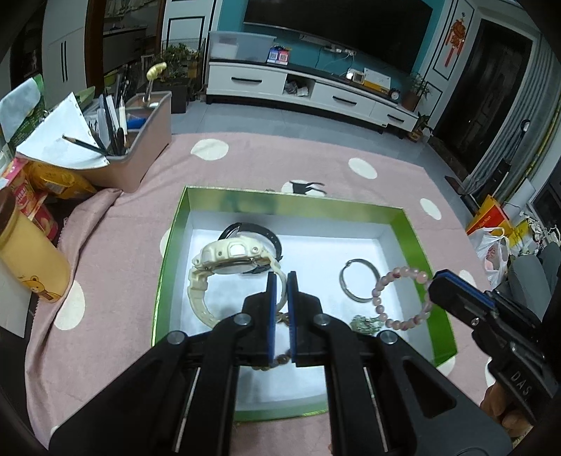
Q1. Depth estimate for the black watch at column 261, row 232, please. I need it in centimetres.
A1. 25 centimetres

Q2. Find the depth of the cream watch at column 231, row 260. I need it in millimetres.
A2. 116 millimetres

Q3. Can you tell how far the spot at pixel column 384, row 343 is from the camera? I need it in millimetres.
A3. 60 millimetres

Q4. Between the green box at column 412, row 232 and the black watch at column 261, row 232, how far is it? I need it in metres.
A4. 0.19 metres

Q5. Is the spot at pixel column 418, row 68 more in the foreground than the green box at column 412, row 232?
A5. No

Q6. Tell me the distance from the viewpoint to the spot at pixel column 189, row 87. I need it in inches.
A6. 52 inches

